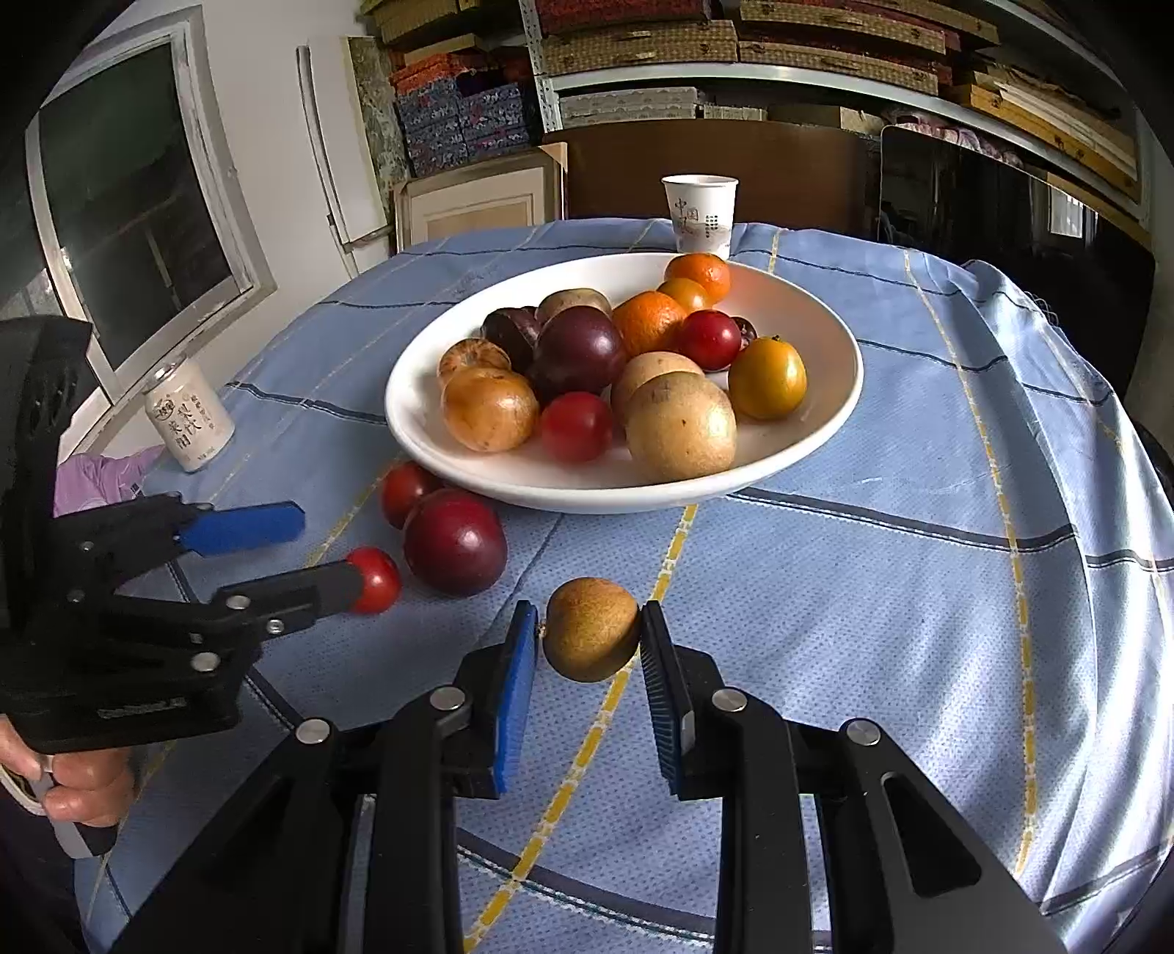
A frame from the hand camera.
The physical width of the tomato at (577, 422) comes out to 0.031 m.
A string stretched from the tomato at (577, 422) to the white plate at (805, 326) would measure 0.160 m.
